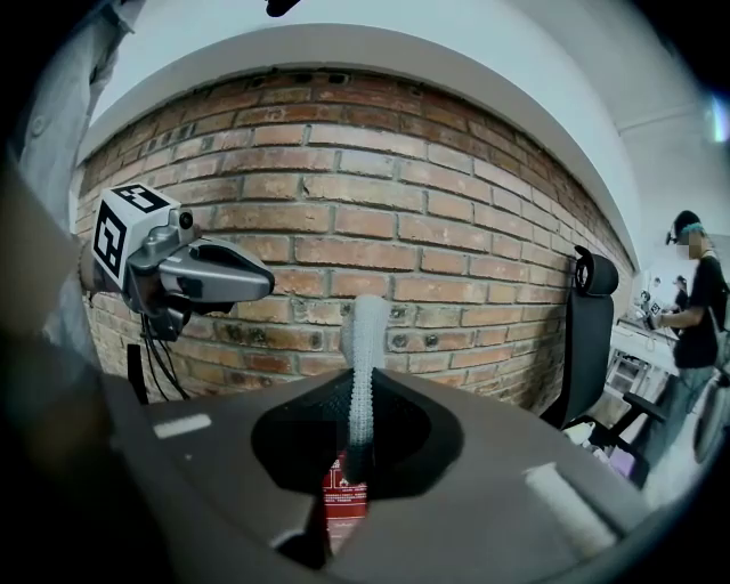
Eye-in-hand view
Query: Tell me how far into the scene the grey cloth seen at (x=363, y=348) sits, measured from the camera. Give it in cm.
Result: I'd say 9.9 cm.
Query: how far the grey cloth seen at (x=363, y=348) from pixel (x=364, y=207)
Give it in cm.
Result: Estimated: 28.3 cm.
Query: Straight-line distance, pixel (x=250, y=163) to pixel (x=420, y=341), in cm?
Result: About 52.0 cm, straight-line.
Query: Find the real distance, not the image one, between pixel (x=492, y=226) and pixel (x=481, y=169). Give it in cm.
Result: approx 14.5 cm
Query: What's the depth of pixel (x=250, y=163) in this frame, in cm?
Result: 26.1 cm or so.
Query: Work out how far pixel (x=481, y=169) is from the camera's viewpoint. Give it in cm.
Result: Its depth is about 32.5 cm.
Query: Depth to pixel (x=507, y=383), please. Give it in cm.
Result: Roughly 44.6 cm from the viewpoint.
